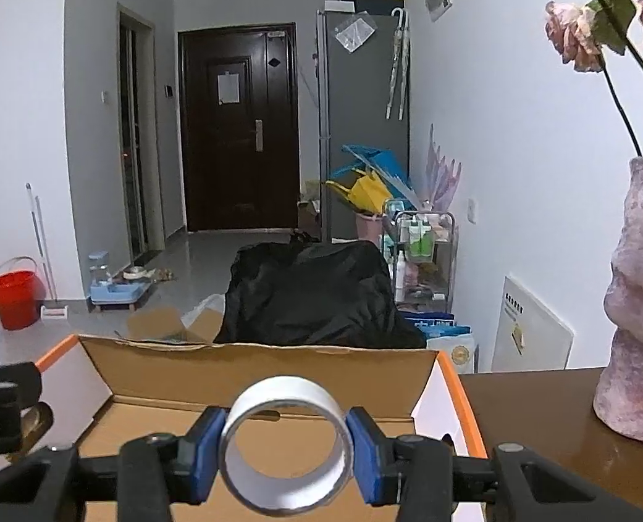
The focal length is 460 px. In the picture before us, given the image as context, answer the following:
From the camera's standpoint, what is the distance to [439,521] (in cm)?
6.2

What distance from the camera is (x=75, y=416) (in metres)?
0.336

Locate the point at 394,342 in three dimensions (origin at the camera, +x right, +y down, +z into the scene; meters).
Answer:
(0.204, 0.222, 1.255)

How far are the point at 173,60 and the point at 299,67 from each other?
126.5 cm

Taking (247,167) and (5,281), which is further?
(247,167)

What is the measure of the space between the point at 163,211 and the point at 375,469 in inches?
160.59

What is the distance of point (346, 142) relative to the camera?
281.5 cm

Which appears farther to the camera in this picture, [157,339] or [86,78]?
[86,78]

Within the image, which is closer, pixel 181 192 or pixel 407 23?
pixel 407 23

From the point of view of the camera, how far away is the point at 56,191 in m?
2.344

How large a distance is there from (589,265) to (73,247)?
256.7 centimetres

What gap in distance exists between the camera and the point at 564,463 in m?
0.313

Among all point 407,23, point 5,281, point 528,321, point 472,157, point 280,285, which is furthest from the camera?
point 407,23

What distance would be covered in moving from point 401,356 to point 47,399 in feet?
0.958

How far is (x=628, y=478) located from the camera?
0.282 meters

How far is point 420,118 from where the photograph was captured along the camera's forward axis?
8.122 ft

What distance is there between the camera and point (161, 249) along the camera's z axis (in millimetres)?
3833

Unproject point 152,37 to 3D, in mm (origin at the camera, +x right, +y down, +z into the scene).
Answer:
(-1464, -2057, 3599)

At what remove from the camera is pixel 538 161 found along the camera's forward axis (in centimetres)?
112.5

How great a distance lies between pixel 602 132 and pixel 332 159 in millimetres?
2127

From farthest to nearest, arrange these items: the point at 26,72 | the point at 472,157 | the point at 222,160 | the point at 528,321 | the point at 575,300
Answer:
the point at 222,160 → the point at 26,72 → the point at 472,157 → the point at 528,321 → the point at 575,300

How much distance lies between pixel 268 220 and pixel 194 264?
131.2 centimetres

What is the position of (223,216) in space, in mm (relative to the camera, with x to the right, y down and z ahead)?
(-993, -461, 4646)
